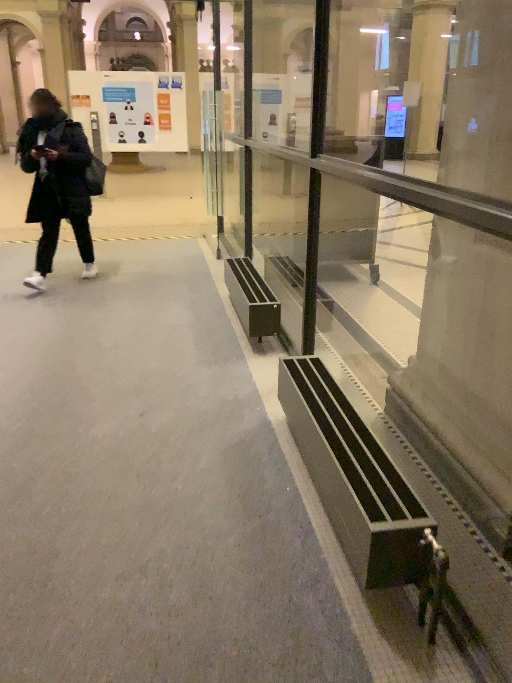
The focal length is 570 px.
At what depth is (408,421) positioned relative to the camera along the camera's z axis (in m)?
2.19

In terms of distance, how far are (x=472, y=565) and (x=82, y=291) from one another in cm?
364

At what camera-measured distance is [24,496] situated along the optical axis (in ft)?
6.98

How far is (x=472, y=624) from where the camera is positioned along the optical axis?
1651 mm

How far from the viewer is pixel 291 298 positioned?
3.58 m

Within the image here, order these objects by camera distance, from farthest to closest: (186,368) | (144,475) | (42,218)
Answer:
(42,218), (186,368), (144,475)

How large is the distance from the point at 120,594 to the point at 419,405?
147cm

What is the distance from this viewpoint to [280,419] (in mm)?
2664

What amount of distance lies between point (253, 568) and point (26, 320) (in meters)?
2.79

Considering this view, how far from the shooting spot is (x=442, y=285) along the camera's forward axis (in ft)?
7.59

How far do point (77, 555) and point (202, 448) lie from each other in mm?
732

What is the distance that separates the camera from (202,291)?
4.59 metres

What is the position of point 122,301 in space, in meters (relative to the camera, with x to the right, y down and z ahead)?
(-1.01, -0.25, 4.32)

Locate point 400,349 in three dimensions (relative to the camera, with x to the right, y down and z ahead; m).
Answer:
(0.87, 0.09, 3.38)

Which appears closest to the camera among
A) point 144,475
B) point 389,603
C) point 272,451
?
point 389,603

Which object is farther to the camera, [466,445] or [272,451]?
[272,451]

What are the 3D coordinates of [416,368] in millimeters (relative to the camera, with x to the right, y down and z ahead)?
(732, 155, 2578)

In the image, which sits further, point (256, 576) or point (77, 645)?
point (256, 576)

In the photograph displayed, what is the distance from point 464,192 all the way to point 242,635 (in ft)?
4.38

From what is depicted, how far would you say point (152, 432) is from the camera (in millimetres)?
2572

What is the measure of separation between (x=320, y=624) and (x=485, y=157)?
1611mm

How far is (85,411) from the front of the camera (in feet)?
9.01

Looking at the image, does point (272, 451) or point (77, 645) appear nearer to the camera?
point (77, 645)
